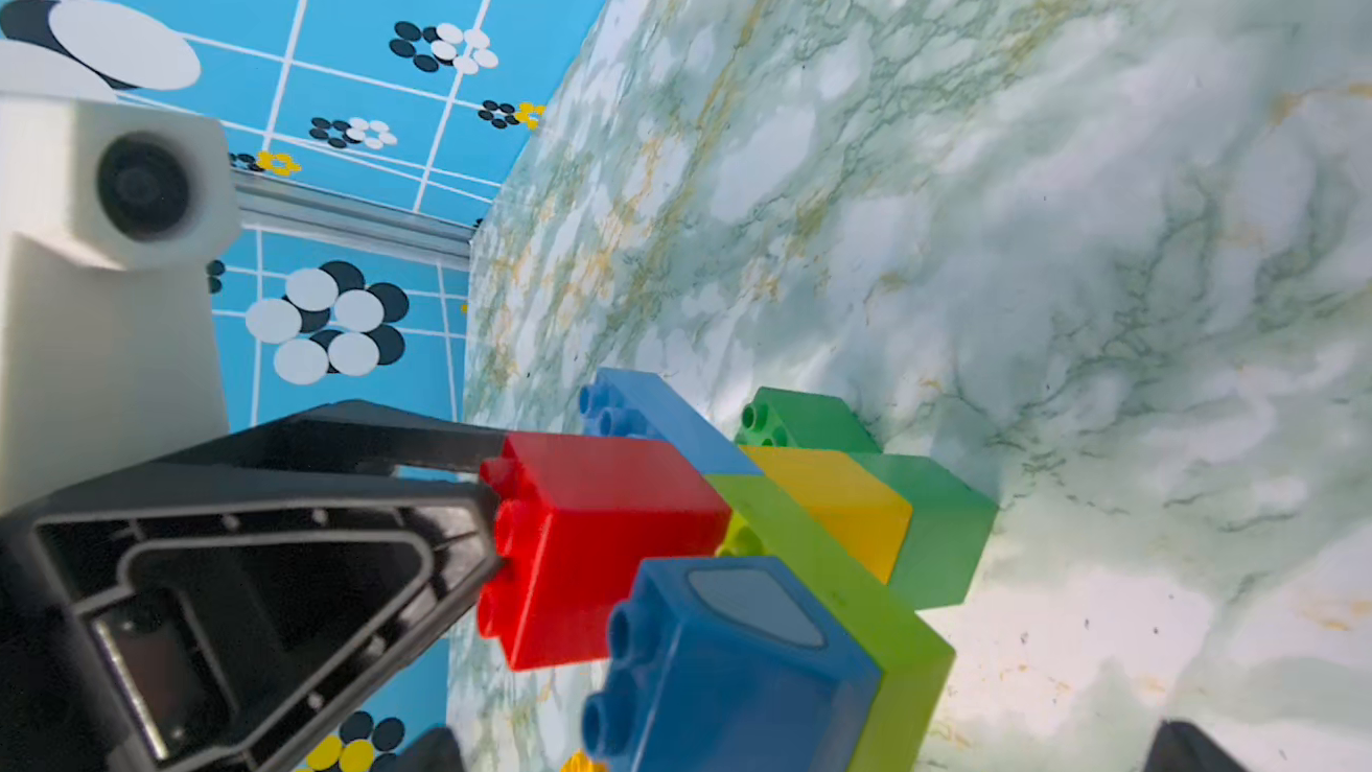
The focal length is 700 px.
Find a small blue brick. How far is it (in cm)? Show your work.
Location: (722, 722)
Opposite edges: (609, 648), (858, 737)
Size in the image = sqrt((858 - 609)^2 + (737 - 648)^2) = 264 px
Real size ≈ 4.1 cm
Distance = focal length * real size / size in the image = 700 * 4.1 / 264 = 10.9 cm
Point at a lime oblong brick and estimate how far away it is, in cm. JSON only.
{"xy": [910, 652], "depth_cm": 11.7}
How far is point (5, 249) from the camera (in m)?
0.136
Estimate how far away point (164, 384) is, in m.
0.164
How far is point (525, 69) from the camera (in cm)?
63.2
